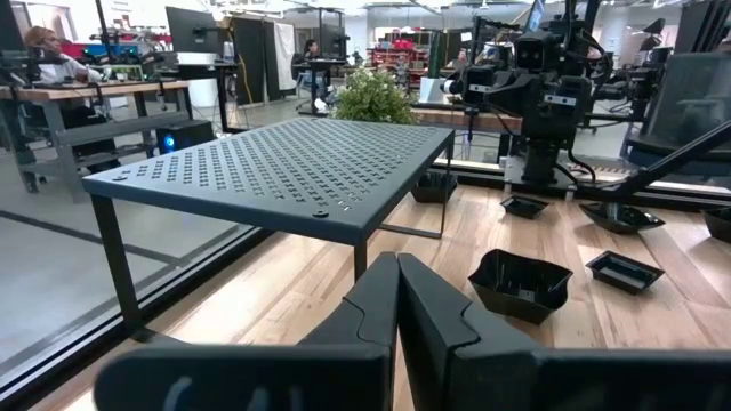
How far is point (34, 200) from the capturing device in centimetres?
313.8

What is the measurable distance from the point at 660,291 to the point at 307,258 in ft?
1.348

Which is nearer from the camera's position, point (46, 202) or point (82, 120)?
point (46, 202)

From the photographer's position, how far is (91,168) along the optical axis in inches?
143.08

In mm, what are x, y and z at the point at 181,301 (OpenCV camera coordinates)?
(-193, 96, 378)

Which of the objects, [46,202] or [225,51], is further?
[225,51]

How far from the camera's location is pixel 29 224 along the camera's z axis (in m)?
2.711

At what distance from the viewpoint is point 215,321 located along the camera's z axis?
351mm

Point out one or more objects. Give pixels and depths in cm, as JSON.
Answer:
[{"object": "plate", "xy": [520, 283], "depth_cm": 41.0}]

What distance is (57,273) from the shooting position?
6.920ft

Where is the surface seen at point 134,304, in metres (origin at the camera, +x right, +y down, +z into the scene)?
(-0.210, 0.085, 0.329)

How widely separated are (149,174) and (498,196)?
582mm

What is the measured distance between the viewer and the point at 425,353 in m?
0.074

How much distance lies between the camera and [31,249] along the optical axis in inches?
93.32

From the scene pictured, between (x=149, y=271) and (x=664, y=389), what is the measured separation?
255.4cm

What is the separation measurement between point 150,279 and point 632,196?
228.6 centimetres

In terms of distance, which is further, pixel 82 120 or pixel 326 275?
pixel 82 120

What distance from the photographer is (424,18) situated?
3.972 metres
